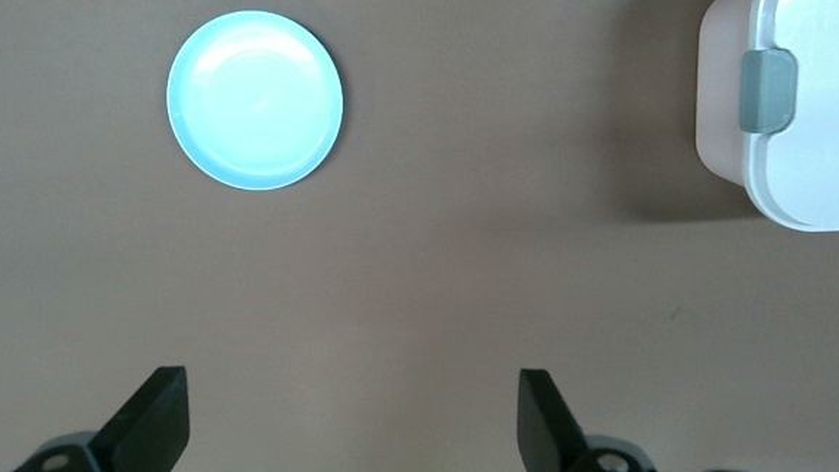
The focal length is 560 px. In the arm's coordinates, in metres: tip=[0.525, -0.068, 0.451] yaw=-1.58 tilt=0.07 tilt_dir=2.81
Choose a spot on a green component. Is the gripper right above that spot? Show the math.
Green component: pixel (770, 70)
Where the gripper would land: (388, 180)
Error right in the picture ~ 0.300 m
Error up in the picture ~ 0.105 m
Picture right, in the arm's axes = (cos(yaw), sin(yaw)) = (cos(-1.58), sin(-1.58)) = (-0.009, -1.000)
Picture up, in the arm's axes = (-sin(yaw), cos(yaw)) = (1.000, -0.009)
Move = error right * picture right + error up * picture up = 0.300 * (-0.009, -1.000) + 0.105 * (1.000, -0.009) = (0.102, -0.301) m
Target = tip + move = (0.525, -0.068) + (0.102, -0.301) = (0.627, -0.369) m
Distance to move = sqrt(0.102**2 + (-0.301)**2) = 0.318 m
Lined up (within 0.02 m)? 0.318 >= 0.02, so no
